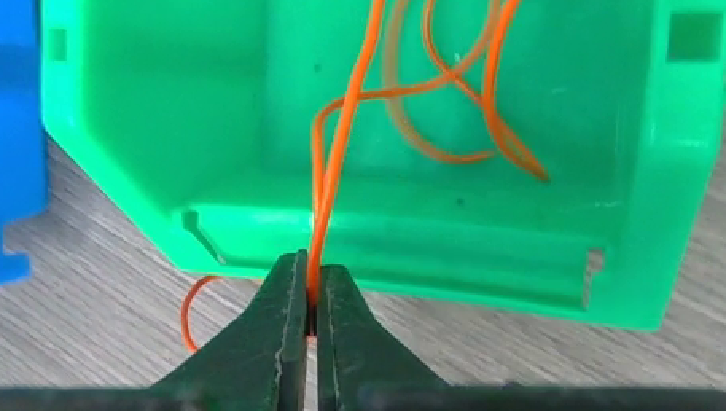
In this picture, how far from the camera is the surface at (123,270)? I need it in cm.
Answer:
22.9 cm.
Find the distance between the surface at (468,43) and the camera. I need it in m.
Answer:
0.181 m.
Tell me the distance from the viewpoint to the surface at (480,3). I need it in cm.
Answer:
17.9 cm.
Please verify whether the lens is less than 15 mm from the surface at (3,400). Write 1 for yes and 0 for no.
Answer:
0
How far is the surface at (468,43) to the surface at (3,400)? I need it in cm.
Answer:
16.3 cm.
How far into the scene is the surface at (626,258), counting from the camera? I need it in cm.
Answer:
12.8 cm.
